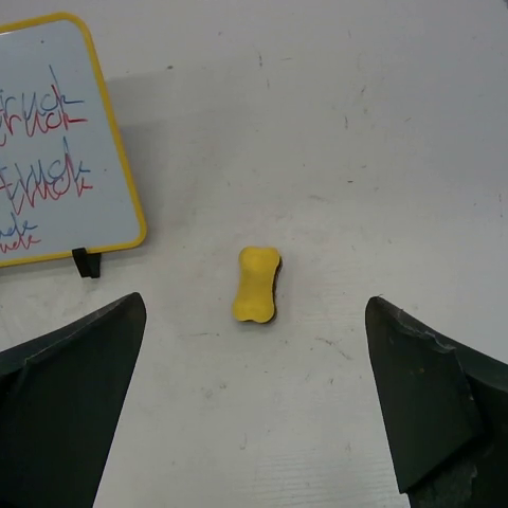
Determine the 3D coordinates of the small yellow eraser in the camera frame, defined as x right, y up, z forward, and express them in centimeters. (-1.0, -0.1, 39.4)
